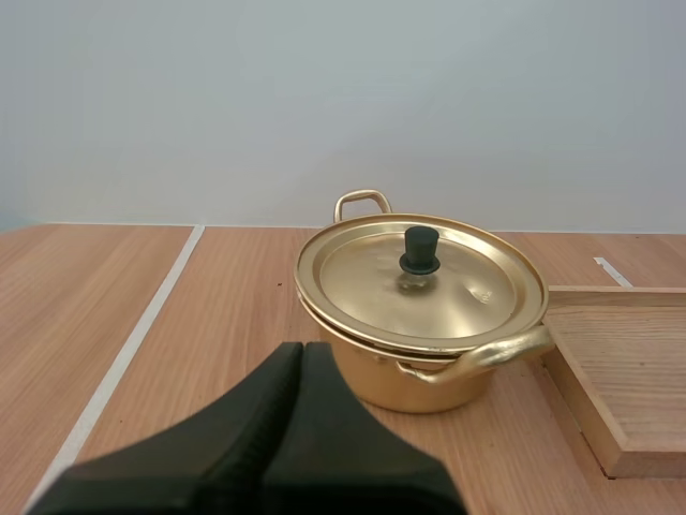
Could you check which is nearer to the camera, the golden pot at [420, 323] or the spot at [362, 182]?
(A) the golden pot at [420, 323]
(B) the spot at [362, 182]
(A)
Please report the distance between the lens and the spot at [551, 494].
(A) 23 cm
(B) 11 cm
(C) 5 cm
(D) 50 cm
(A)
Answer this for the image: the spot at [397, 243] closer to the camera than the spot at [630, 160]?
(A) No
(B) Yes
(B)
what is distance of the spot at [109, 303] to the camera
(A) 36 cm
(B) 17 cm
(A)
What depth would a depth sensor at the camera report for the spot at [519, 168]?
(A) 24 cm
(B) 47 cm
(B)
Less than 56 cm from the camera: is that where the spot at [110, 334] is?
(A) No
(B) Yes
(B)
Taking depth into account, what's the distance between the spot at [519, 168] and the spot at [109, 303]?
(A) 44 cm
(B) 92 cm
(A)
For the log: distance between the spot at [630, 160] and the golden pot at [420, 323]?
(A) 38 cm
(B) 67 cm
(A)
